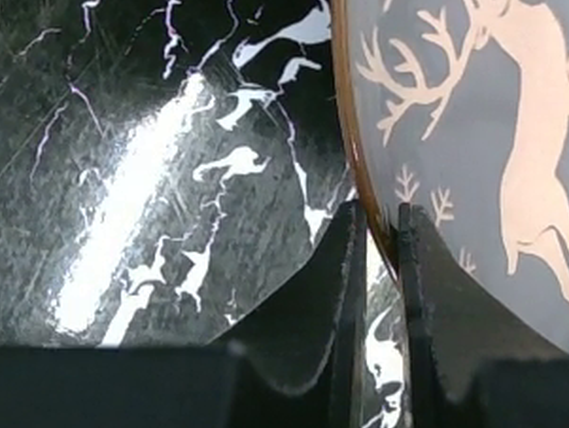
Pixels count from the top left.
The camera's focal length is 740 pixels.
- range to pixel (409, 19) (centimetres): 15
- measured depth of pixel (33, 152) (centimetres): 22
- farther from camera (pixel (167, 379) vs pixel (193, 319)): pixel (193, 319)
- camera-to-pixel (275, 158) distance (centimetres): 24
